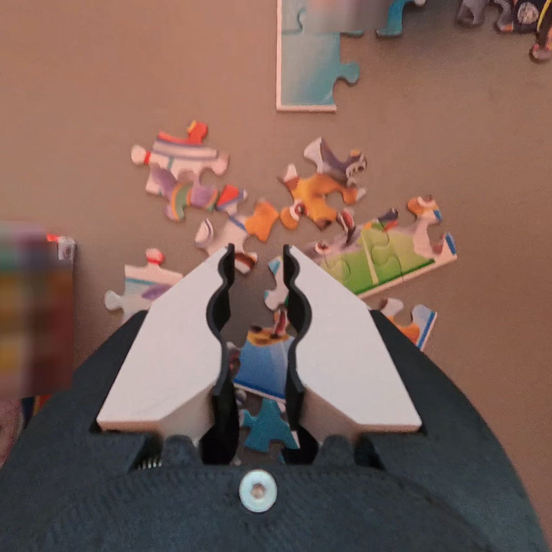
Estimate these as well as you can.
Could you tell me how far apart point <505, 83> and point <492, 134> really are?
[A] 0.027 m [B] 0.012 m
[A] 0.027 m
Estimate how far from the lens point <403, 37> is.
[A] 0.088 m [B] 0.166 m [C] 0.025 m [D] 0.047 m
[B] 0.166 m
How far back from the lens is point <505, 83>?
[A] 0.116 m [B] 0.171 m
[B] 0.171 m
